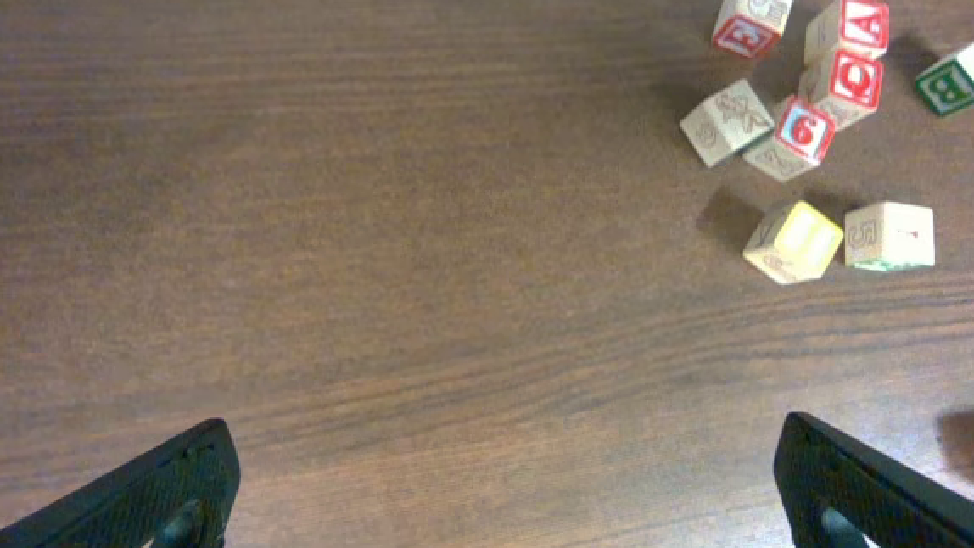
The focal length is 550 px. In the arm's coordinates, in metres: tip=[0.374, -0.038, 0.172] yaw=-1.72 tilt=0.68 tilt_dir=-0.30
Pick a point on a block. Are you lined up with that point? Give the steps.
Block: pixel (968, 78)
Where the gripper would land if it went straight down: (464, 397)
Gap right in the picture ≈ 0.287 m
Gap up in the picture ≈ 0.181 m
Picture right, in the arm's axes = (cos(yaw), sin(yaw)) = (cos(-1.72), sin(-1.72)) = (-0.149, -0.989)
Picture up, in the arm's axes = (-sin(yaw), cos(yaw)) = (0.989, -0.149)
Move = gap right · picture right + gap up · picture up = 0.287 · (-0.149, -0.989) + 0.181 · (0.989, -0.149) = (0.136, -0.311) m
Target = tip + move = (0.374, -0.038) + (0.136, -0.311) = (0.510, -0.349) m
Distance to move = √(0.136² + (-0.311)²) = 0.339 m
Lined up (within 0.02 m)? 0.339 ≥ 0.02, so no
